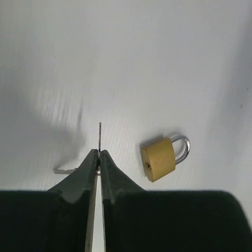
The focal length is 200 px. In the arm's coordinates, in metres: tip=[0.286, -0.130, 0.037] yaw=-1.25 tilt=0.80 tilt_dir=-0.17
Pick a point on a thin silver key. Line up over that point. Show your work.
Thin silver key: at (100, 137)
Spot straight below the gripper: (83, 144)
Error right in the picture ≈ 0.016 m
Error up in the picture ≈ 0.004 m
Picture right, in the arm's axes = (cos(yaw), sin(yaw)) = (cos(-1.25), sin(-1.25)) = (0.315, -0.949)
Picture up, in the arm's axes = (-sin(yaw), cos(yaw)) = (0.949, 0.315)
Move = error right · picture right + error up · picture up = 0.016 · (0.315, -0.949) + 0.004 · (0.949, 0.315) = (0.009, -0.014) m
Target = tip + move = (0.286, -0.130) + (0.009, -0.014) = (0.295, -0.144) m
Length of the move = √(0.009² + (-0.014)²) = 0.017 m
Lined up before the move (within 0.02 m)? 0.017 < 0.02, so yes
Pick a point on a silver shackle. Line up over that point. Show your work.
Silver shackle: at (187, 148)
Spot straight below the gripper: (83, 144)
Error right in the picture ≈ 0.123 m
Error up in the picture ≈ -0.018 m
Picture right, in the arm's axes = (cos(yaw), sin(yaw)) = (cos(-1.25), sin(-1.25)) = (0.315, -0.949)
Picture up, in the arm's axes = (-sin(yaw), cos(yaw)) = (0.949, 0.315)
Move = error right · picture right + error up · picture up = 0.123 · (0.315, -0.949) + (-0.018) · (0.949, 0.315) = (0.022, -0.122) m
Target = tip + move = (0.286, -0.130) + (0.022, -0.122) = (0.308, -0.252) m
Length of the move = √(0.022² + (-0.122)²) = 0.124 m
Lined up before the move (within 0.02 m)? 0.124 ≥ 0.02, so no
